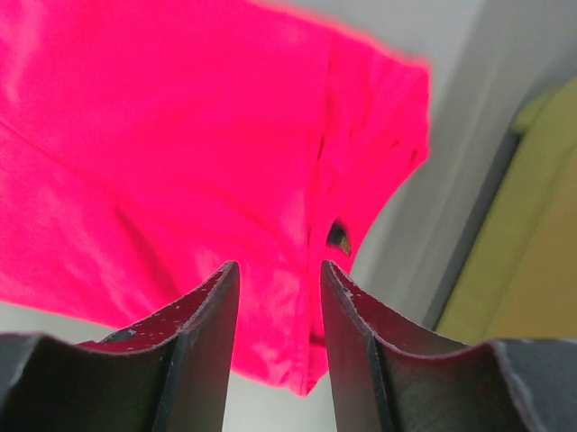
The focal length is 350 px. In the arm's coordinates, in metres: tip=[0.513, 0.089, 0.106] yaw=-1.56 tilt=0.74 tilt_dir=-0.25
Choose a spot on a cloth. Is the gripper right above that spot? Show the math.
Cloth: at (183, 137)
Going straight down, the gripper lands at: (254, 231)
Offset right in the image ~ -0.040 m
Offset up in the image ~ 0.056 m
Image right, in the arm's axes = (cos(yaw), sin(yaw)) = (cos(-1.56), sin(-1.56)) = (0.011, -1.000)
Image up, in the arm's axes = (-sin(yaw), cos(yaw)) = (1.000, 0.011)
Move = offset right * image right + offset up * image up = -0.040 * (0.011, -1.000) + 0.056 * (1.000, 0.011) = (0.056, 0.041) m
New position = tip + move = (0.513, 0.089) + (0.056, 0.041) = (0.569, 0.130) m
Length of the move = sqrt(0.056**2 + 0.041**2) = 0.069 m
Lined up (within 0.02 m)? 0.069 >= 0.02, so no
